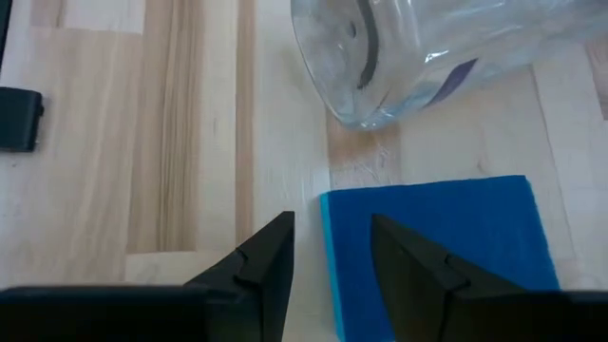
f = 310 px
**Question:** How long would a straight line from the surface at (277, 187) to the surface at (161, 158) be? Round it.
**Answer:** 5 centimetres

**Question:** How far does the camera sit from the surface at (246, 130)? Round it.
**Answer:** 14 centimetres

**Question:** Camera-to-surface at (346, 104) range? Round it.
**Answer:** 15 centimetres

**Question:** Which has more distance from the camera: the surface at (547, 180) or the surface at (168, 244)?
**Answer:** The surface at (547, 180)

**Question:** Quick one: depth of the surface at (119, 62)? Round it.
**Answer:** 14 centimetres

